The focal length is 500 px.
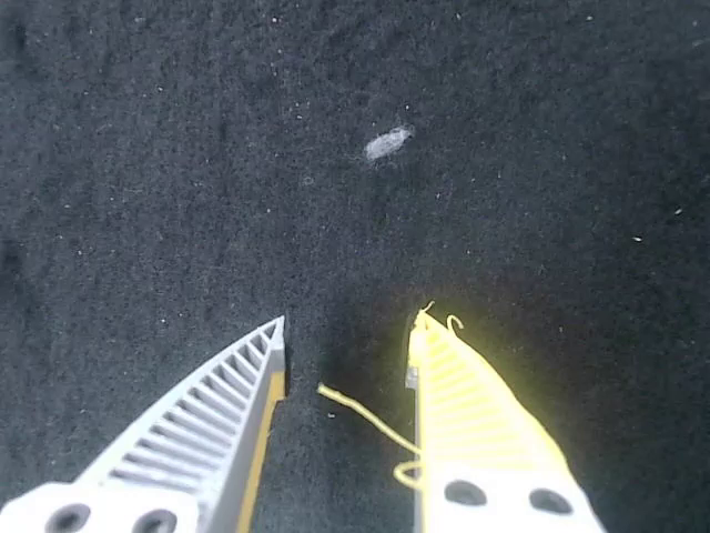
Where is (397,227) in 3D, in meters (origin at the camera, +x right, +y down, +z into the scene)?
(0.016, -0.009, 0.141)

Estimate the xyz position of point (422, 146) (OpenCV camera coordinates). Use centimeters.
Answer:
(2.3, -3.2, 14.2)

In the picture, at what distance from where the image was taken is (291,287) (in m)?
0.14

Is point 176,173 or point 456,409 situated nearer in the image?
point 456,409

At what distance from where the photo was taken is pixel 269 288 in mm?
145

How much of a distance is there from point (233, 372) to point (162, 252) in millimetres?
66

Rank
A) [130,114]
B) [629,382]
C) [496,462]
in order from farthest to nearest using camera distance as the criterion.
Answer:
[130,114], [629,382], [496,462]

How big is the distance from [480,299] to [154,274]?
95 millimetres

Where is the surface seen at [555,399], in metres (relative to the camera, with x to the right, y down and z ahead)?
(0.054, 0.036, 0.129)

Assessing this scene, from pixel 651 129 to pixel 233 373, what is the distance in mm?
121

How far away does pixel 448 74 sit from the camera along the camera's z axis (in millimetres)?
143

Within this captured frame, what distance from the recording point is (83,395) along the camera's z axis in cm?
15.1

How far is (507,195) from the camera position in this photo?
0.14m

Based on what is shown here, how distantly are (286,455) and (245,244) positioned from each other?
0.197 feet

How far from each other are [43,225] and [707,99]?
0.19 m

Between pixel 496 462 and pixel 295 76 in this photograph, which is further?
pixel 295 76

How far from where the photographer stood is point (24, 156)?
6.44 inches

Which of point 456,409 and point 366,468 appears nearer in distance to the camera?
point 456,409

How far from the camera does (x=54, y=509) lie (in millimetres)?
65

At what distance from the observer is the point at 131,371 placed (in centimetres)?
14.9

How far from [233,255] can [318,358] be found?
0.04 meters

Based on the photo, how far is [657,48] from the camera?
13.4 cm

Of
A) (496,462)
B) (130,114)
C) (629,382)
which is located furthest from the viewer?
(130,114)
